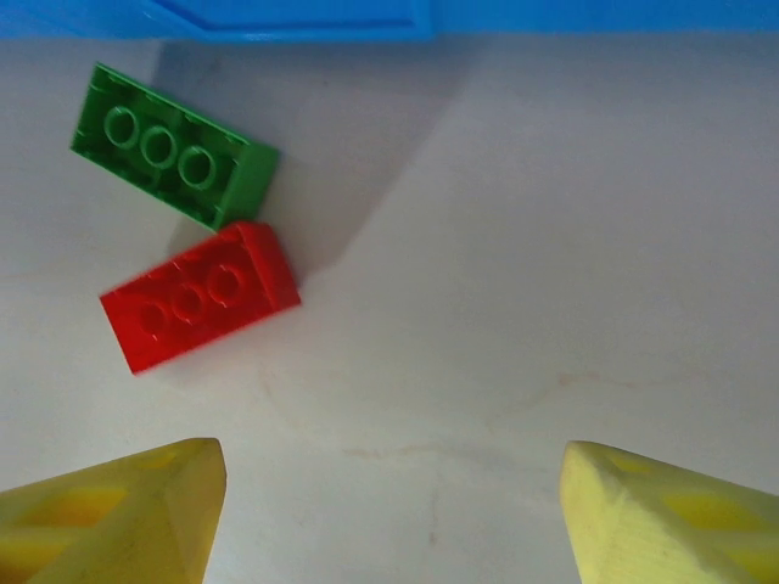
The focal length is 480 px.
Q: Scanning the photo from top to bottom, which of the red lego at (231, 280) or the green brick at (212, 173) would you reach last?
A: the red lego
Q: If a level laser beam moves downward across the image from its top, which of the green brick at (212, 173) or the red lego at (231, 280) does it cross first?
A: the green brick
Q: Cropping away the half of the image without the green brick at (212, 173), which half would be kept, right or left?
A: left
